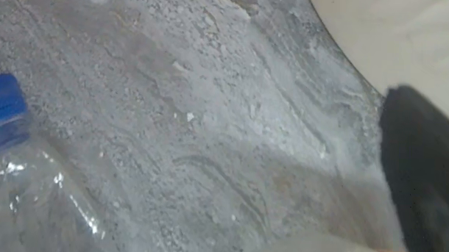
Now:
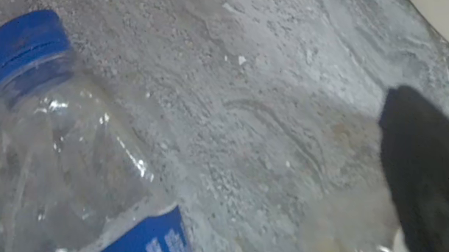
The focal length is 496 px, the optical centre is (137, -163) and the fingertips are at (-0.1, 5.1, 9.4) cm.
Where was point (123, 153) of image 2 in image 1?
[76, 211]
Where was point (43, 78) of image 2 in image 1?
[1, 141]
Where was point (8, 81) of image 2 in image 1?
out of view
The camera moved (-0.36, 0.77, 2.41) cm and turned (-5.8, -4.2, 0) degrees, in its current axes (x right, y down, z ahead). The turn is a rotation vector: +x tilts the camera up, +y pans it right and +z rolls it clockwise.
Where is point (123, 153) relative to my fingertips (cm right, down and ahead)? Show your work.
In image 1: (76, 211)
Lens distortion: small
Corrected for the turn = (76, 211) rotated by (5.8, 4.2, 0) degrees = (115, 136)
Disparity in y = 136 − 153 = -17 px
Pixels from centre = 136 − (-163) = 299 px
Depth = (focal length × move down − pixels from centre × move ahead) ÷ disparity = (496 × 0.77 − 299 × 2.41) ÷ (-17) = (381.92 − 720.59) ÷ (-17) = -338.67 ÷ (-17) = 19.9 cm
Right of the camera ≈ -0.5 cm
Down from the camera ≈ 11.8 cm
Offset = (right, down, depth) − fingertips = (-0.5, 11.8, 19.9) − (-0.1, 5.1, 9.4) = (-0.4, 6.7, 10.5) cm
Between the fingers? no
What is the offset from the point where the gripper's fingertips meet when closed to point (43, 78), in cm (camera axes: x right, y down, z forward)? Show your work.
In image 1: (1, 141)
Lens distortion: small
Corrected for the turn = (1, 141) rotated by (5.8, 4.2, 0) degrees = (46, 71)
Disparity in y = 71 − 78 = -7 px, too small to triangulate
Depth ≈ 17.6 cm
Right of the camera ≈ -3.3 cm
Down from the camera ≈ 8.0 cm
Offset = (right, down, depth) − fingertips = (-3.3, 8.0, 17.6) − (-0.1, 5.1, 9.4) = (-3.2, 2.9, 8.2) cm
Between the fingers? no
